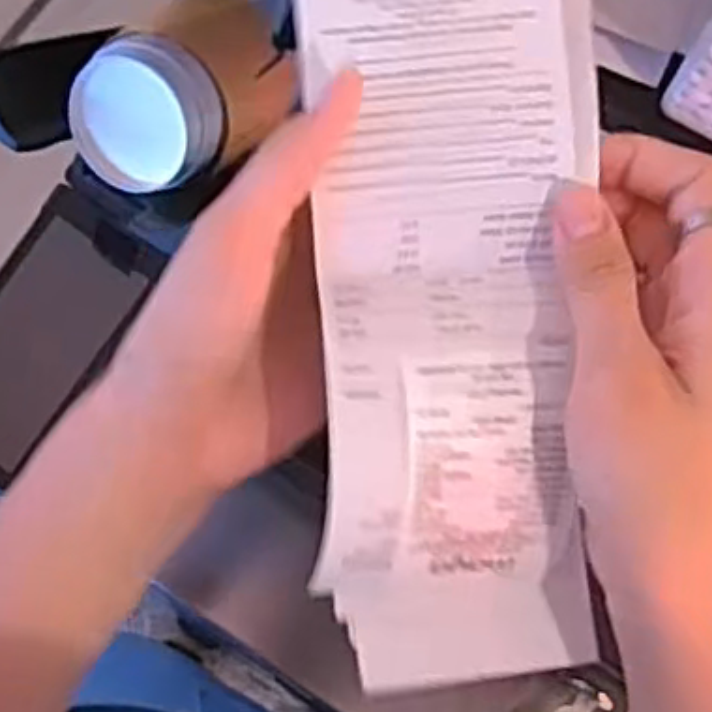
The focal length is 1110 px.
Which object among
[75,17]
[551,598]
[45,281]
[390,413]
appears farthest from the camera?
[75,17]

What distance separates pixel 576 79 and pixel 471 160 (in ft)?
0.134

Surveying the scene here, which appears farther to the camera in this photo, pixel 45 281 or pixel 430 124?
pixel 45 281

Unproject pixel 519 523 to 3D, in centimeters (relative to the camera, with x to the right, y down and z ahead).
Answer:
(5.0, 5.2, 34.8)

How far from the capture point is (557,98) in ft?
1.148

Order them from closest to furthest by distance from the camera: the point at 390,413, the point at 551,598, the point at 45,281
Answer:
1. the point at 390,413
2. the point at 551,598
3. the point at 45,281

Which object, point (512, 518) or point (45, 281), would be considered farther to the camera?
point (45, 281)

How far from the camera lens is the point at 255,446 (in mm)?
359

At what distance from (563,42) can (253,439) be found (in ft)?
0.508

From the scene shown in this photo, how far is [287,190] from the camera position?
33.2 centimetres

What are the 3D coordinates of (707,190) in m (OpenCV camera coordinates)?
(0.103, -0.048, 0.345)

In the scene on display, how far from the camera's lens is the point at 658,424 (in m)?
0.309

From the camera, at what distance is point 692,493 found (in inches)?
12.18

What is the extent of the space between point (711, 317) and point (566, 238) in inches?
1.87

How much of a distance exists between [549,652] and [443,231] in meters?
0.144

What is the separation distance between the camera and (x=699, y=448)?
0.308 metres

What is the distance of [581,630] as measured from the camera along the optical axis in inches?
14.75

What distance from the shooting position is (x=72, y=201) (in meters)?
0.575

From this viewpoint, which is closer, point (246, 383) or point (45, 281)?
point (246, 383)

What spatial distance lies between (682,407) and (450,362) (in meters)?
0.065

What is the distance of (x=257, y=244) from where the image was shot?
0.333 m

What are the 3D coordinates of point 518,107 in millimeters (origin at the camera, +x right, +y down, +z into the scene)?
(48, -74, 348)

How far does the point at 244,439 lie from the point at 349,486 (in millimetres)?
46
